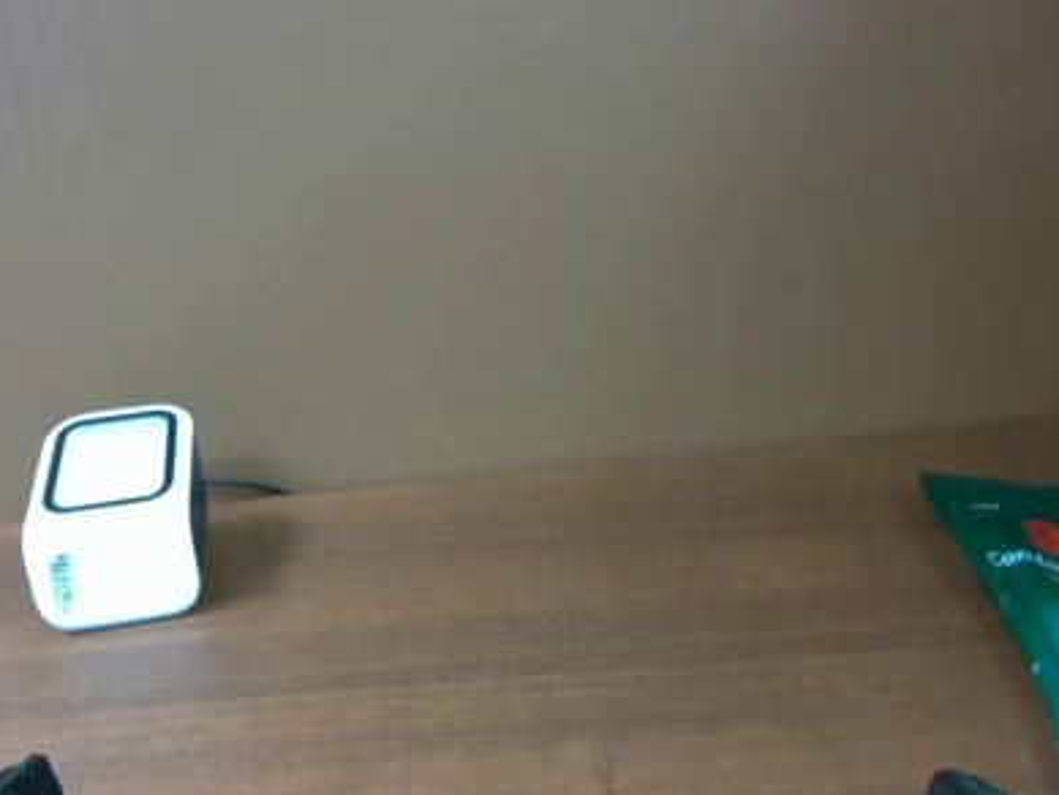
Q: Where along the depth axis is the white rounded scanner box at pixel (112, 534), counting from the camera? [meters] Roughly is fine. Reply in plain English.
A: The estimated depth of the white rounded scanner box at pixel (112, 534) from the camera is 0.48 meters.
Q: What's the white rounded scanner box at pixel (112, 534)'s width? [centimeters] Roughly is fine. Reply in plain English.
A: Edge to edge, the white rounded scanner box at pixel (112, 534) spans 10 centimeters.
